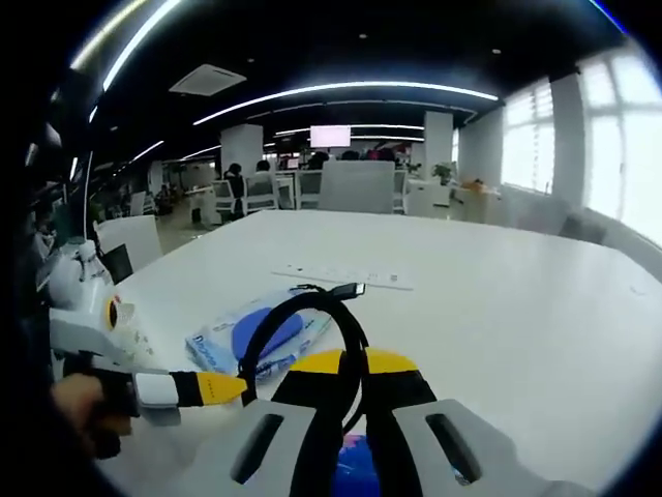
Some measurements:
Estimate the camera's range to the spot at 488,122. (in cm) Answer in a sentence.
From where the picture was taken, the spot at 488,122 is about 336.6 cm away.
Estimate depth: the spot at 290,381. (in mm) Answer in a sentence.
The camera sees the spot at 290,381 at a depth of 73 mm.
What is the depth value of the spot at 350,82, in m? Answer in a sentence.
The distance between the lens and the spot at 350,82 is 2.973 m.
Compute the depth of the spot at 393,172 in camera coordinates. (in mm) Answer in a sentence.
From where the picture was taken, the spot at 393,172 is about 1173 mm away.
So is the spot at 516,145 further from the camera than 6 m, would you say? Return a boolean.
false
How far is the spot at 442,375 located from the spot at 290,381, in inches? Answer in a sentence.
From the spot at 442,375 to the spot at 290,381 it is 8.4 in.
